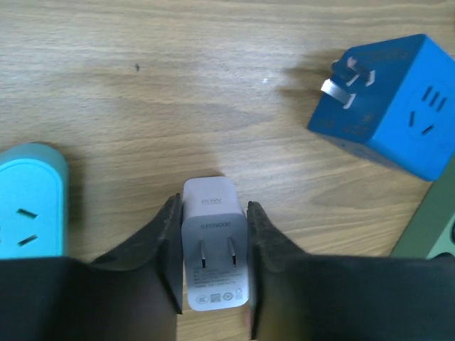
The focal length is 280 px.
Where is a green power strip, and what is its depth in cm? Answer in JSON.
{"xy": [429, 236], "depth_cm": 22.9}
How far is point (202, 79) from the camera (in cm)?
16.2
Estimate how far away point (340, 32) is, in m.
0.178
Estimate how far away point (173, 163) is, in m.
0.172
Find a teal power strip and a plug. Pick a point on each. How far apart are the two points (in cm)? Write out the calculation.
Teal power strip: pixel (33, 170), depth ≈ 12.0 cm
Plug: pixel (214, 226), depth ≈ 12.8 cm
Offset in the image plane ≈ 8.3 cm
Depth offset = 12.8 − 12.0 = 0.8 cm
Total distance = √(offset in the image plane² + depth offset²) = √(8.3² + 0.8²) = 8.3 cm
